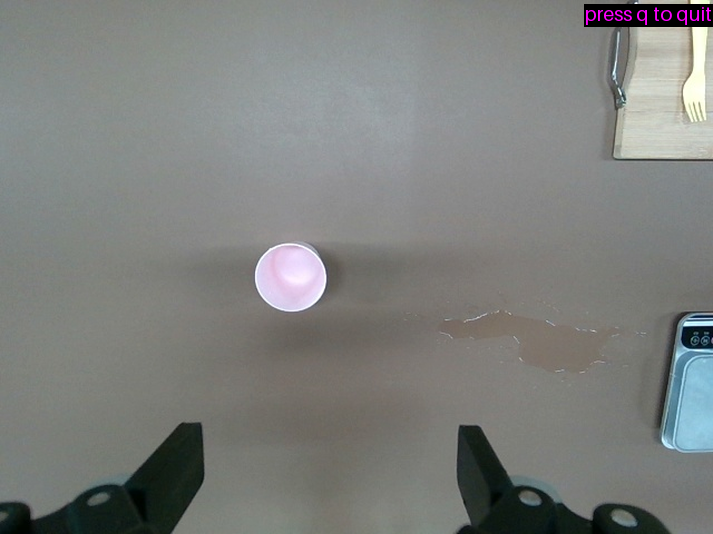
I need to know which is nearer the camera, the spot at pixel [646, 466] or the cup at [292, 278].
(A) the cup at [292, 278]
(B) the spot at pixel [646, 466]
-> A
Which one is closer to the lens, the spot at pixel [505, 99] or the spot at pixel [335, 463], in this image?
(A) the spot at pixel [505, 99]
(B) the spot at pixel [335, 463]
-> A
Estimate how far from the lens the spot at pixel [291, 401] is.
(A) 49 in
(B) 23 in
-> B
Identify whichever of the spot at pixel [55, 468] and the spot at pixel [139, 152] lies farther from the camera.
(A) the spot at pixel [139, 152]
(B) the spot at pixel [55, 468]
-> B
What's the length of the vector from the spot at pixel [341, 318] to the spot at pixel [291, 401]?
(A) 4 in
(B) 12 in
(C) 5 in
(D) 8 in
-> C
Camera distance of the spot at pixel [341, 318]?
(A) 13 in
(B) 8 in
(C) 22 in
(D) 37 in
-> C
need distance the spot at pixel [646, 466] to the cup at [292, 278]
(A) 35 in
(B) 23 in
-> B
